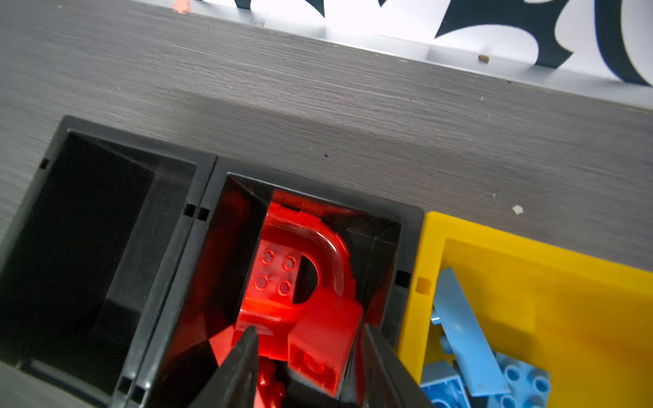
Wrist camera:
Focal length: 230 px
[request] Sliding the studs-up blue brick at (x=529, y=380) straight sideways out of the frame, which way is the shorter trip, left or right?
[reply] right
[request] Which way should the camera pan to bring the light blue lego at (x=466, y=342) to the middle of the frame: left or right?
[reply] right
